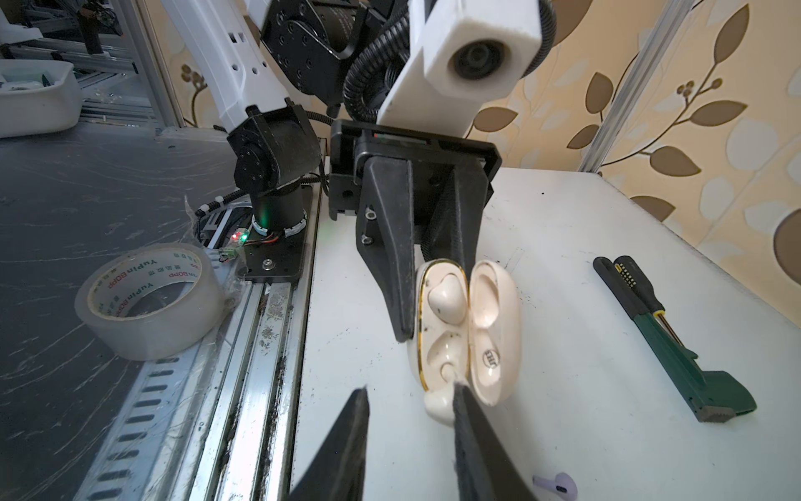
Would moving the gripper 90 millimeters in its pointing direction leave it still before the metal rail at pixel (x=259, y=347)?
yes

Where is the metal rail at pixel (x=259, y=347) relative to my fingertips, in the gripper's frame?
left by 14.8 centimeters, then down by 12.0 centimeters, then forward by 14.2 centimeters

